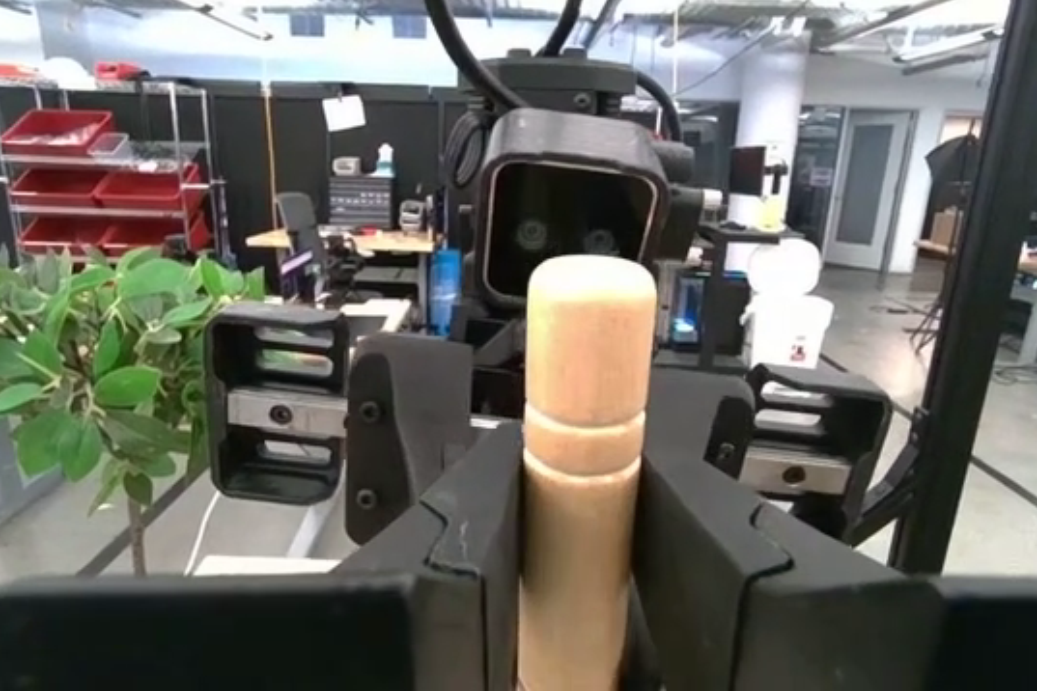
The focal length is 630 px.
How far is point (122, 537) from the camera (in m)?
2.25
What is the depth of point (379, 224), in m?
4.75
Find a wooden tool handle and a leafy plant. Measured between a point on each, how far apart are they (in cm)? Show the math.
Wooden tool handle: pixel (591, 292), depth ≈ 7.7 cm
Leafy plant: pixel (76, 344), depth ≈ 39.0 cm
Difference in the image plane ≈ 28.7 cm
Depth difference = 39.0 − 7.7 = 31.3 cm
Distance = √(difference in the image plane² + depth difference²) = √(28.7² + 31.3²) = 42.5 cm
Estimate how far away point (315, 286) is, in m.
2.19
